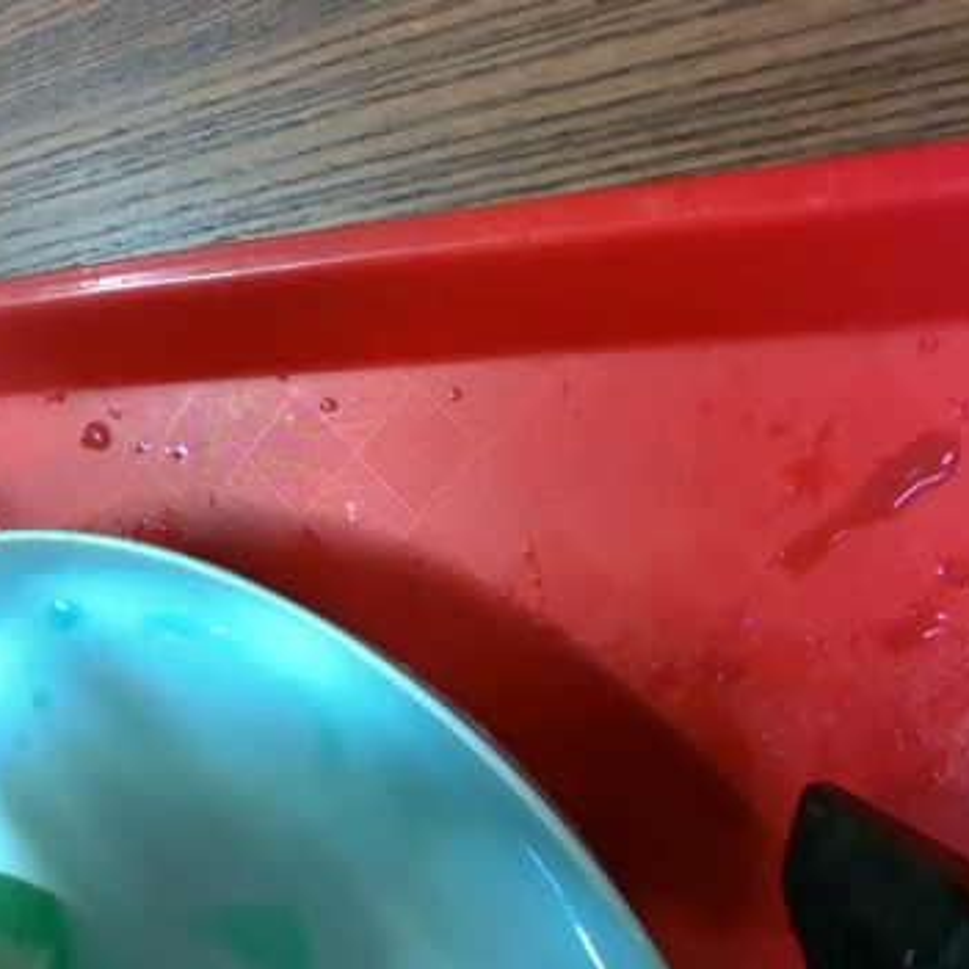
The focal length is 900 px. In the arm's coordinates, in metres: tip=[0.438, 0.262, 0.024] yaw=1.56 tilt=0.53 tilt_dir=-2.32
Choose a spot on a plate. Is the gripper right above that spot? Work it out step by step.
Plate: at (197, 746)
Where the gripper would land: (422, 754)
Offset right in the picture ≈ -0.035 m
Offset up in the picture ≈ -0.004 m
Picture right, in the arm's axes = (cos(yaw), sin(yaw)) = (cos(1.56), sin(1.56)) = (0.011, 1.000)
Picture up, in the arm's axes = (-sin(yaw), cos(yaw)) = (-1.000, 0.011)
Move = offset right × picture right + offset up × picture up = -0.035 × (0.011, 1.000) + (-0.004) × (-1.000, 0.011) = (0.004, -0.035) m
Goal = tip + move = (0.438, 0.262) + (0.004, -0.035) = (0.442, 0.227) m
Distance to move = √(0.004² + (-0.035)²) = 0.035 m
Lined up (within 0.02 m)? 0.035 ≥ 0.02, so no
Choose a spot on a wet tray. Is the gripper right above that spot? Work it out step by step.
Wet tray: at (807, 360)
Where the gripper would land: (422, 754)
Offset right in the picture ≈ 0.042 m
Offset up in the picture ≈ 0.049 m
Picture right, in the arm's axes = (cos(yaw), sin(yaw)) = (cos(1.56), sin(1.56)) = (0.011, 1.000)
Picture up, in the arm's axes = (-sin(yaw), cos(yaw)) = (-1.000, 0.011)
Move = offset right × picture right + offset up × picture up = 0.042 × (0.011, 1.000) + 0.049 × (-1.000, 0.011) = (-0.049, 0.043) m
Goal = tip + move = (0.438, 0.262) + (-0.049, 0.043) = (0.389, 0.305) m
Distance to move = √((-0.049)² + 0.043²) = 0.065 m
Lined up (within 0.02 m)? 0.065 ≥ 0.02, so no
